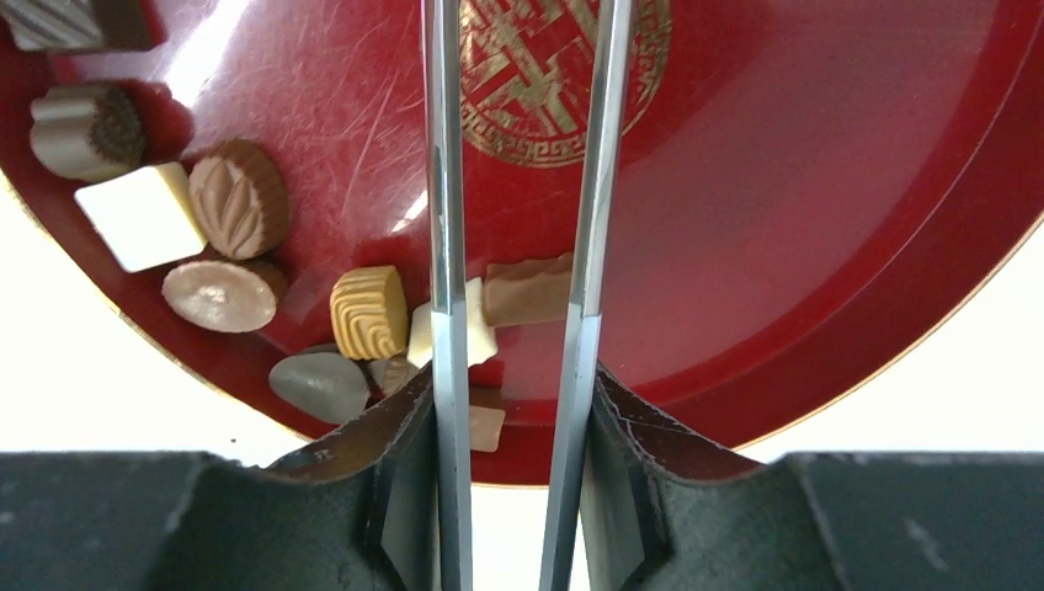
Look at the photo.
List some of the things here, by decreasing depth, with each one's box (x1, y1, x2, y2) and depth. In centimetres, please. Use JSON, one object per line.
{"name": "brown chocolate", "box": [469, 387, 506, 453], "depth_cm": 19.3}
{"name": "brown chocolate", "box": [268, 352, 371, 425], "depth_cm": 18.3}
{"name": "red tray", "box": [0, 0, 1044, 484], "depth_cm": 17.2}
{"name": "white chocolate", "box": [406, 277, 497, 368], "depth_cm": 16.9}
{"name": "brown chocolate", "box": [163, 261, 287, 332], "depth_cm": 16.7}
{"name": "brown chocolate", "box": [483, 252, 572, 328], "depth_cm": 16.6}
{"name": "brown chocolate", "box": [330, 266, 409, 360], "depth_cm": 16.2}
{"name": "brown chocolate", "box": [190, 139, 289, 260], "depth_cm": 15.4}
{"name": "white chocolate", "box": [75, 163, 207, 272], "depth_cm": 15.4}
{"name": "brown chocolate", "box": [31, 85, 145, 182], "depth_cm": 13.8}

